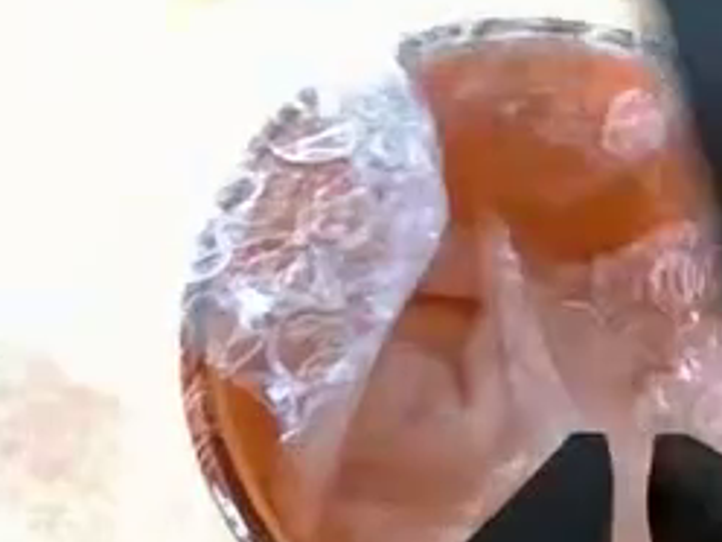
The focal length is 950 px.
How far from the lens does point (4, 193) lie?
0.243 m

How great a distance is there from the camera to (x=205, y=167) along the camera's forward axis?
247 millimetres

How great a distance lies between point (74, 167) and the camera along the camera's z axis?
24.7 cm

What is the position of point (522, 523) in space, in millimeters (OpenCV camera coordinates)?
(14, 21, 78)

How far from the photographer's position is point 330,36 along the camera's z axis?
0.266 m

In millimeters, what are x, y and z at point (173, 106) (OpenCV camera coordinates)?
(-46, -41, 255)

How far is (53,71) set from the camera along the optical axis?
0.260 m

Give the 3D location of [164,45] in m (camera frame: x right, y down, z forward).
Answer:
(-0.050, -0.059, 0.264)

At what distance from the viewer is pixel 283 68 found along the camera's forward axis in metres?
0.261

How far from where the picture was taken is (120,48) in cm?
26.3

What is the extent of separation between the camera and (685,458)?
9.2 centimetres

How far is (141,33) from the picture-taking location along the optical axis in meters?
0.266
